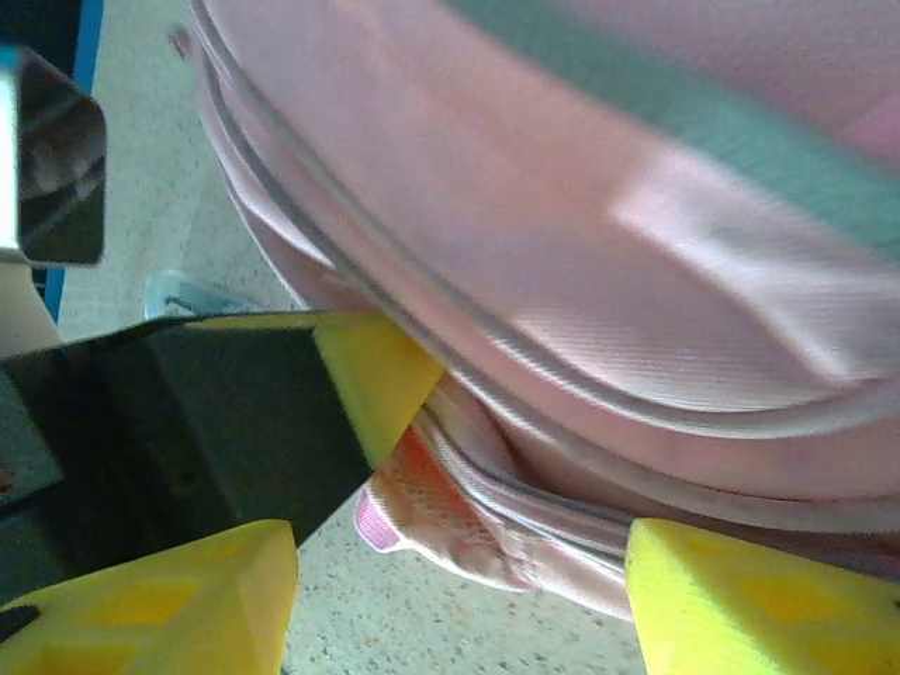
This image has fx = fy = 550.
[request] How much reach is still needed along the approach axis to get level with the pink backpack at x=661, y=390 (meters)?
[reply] roughly 0.019 m
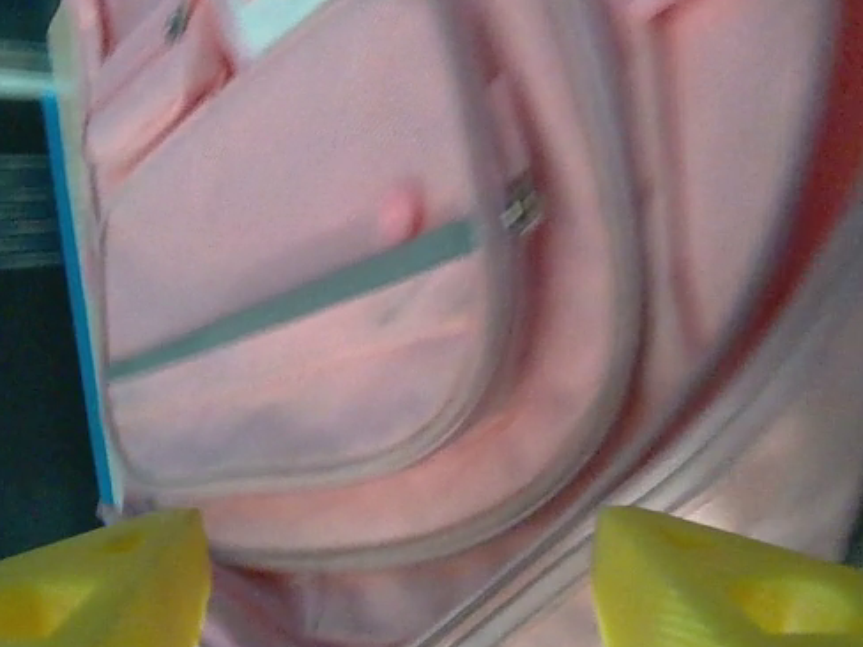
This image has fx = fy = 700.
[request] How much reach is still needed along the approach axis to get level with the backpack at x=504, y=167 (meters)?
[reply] roughly 0.099 m
